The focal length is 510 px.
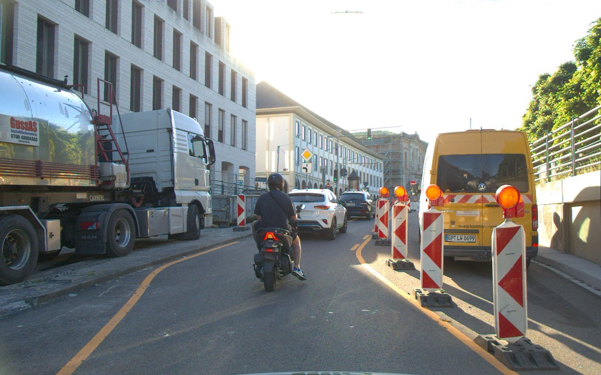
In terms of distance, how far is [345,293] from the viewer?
735cm

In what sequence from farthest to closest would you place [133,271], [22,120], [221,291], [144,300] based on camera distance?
1. [133,271]
2. [22,120]
3. [221,291]
4. [144,300]

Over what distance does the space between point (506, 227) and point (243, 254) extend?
7.93 m

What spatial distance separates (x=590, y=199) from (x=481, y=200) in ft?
7.85

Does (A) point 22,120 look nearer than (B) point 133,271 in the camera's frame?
Yes

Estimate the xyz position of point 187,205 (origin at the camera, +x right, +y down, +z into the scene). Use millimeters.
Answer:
(-3183, 542, 13696)

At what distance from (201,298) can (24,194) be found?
159 inches

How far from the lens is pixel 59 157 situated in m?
8.97

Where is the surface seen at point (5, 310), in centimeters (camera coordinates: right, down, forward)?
(-367, 147, 619)

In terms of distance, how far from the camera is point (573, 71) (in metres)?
35.8

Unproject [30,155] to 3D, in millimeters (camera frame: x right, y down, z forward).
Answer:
(-4492, -448, 8266)

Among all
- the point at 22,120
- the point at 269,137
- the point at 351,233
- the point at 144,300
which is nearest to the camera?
the point at 144,300

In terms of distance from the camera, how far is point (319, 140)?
230ft

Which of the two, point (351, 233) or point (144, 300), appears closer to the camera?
point (144, 300)

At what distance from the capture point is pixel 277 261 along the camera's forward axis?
23.9ft

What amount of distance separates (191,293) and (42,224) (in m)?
2.93

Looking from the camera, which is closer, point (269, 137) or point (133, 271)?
point (133, 271)

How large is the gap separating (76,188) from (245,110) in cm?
3585

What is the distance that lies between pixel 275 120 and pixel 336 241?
4686 cm

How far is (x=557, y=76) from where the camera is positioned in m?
36.2

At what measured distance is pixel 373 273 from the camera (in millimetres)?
9143

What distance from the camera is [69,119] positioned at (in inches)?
372

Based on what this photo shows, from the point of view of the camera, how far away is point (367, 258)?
431 inches
